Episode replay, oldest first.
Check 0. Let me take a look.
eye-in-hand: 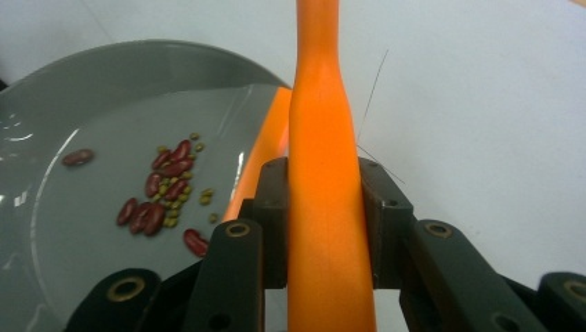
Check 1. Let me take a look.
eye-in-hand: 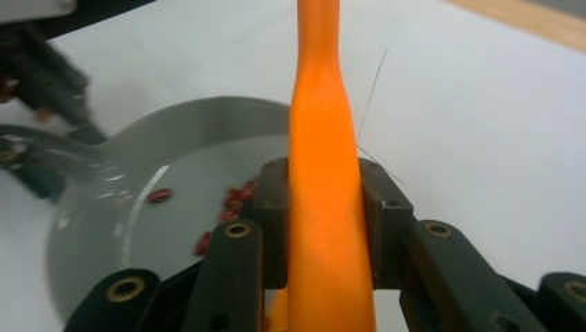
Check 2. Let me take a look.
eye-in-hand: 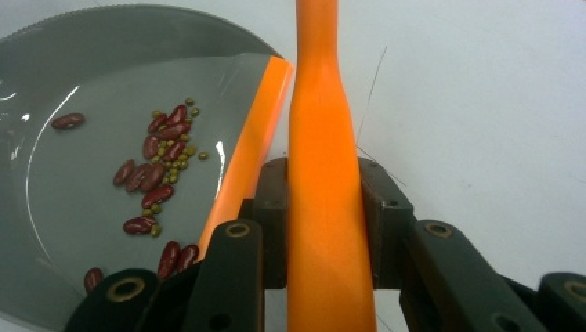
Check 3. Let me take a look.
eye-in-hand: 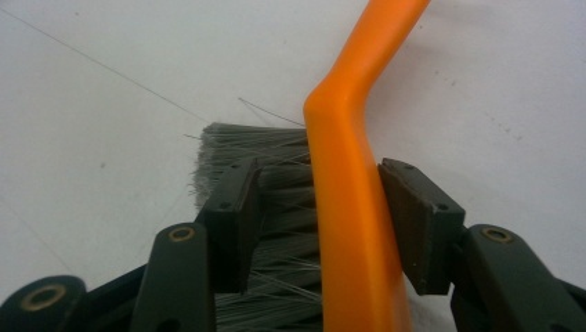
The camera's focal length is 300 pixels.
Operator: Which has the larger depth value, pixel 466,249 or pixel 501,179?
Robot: pixel 501,179
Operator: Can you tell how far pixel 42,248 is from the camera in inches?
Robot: 5.7 inches
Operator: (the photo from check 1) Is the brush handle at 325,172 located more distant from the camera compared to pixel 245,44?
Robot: no
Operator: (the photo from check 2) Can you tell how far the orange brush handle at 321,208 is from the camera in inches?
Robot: 3.3 inches
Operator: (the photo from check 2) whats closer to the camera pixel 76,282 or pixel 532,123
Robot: pixel 76,282
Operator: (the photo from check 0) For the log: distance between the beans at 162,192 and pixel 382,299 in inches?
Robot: 5.0 inches
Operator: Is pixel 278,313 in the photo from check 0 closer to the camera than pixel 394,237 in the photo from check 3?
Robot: no
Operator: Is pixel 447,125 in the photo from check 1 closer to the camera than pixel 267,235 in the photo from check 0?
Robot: no
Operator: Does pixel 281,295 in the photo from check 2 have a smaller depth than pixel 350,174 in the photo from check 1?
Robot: no
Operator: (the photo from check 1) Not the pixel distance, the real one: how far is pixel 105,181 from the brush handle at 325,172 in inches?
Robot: 7.1 inches
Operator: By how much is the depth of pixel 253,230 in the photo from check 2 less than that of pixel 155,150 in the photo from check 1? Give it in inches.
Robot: 5.8 inches
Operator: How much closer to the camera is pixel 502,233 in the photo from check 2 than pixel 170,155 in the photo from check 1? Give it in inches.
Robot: 2.9 inches
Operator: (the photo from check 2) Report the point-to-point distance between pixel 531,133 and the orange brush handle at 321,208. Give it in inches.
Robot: 6.7 inches
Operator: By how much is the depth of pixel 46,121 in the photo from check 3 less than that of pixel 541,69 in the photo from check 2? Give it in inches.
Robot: 1.1 inches
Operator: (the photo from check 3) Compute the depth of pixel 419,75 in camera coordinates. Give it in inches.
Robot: 5.5 inches
